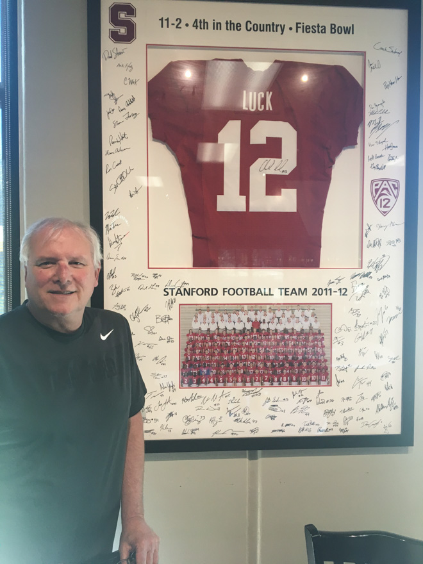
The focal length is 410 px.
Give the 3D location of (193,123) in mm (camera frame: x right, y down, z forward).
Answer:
(-63, -548, 1410)

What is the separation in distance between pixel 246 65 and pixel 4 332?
3.80 ft

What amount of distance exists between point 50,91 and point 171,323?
896 millimetres

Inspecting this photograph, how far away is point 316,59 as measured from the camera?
144 centimetres

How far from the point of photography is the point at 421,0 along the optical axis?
1.47 meters

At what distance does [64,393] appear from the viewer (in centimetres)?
107

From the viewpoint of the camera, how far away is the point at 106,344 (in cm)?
118

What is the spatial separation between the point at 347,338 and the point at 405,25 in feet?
3.77

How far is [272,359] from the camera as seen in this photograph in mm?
1461

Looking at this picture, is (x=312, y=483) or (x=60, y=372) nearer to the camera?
(x=60, y=372)

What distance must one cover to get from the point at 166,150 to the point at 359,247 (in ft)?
2.54

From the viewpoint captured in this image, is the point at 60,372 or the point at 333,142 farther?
the point at 333,142

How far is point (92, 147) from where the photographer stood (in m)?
1.39

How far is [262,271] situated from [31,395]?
830mm

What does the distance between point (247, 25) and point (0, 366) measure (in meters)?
1.33

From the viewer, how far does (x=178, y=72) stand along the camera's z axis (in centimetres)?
140

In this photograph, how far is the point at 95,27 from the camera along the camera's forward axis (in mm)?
1365

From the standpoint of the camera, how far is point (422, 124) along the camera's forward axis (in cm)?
152

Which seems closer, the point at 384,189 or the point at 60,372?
the point at 60,372

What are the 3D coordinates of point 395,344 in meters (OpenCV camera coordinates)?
(0.68, 0.23, 1.52)

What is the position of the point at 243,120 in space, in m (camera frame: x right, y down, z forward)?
(0.11, -0.57, 1.43)
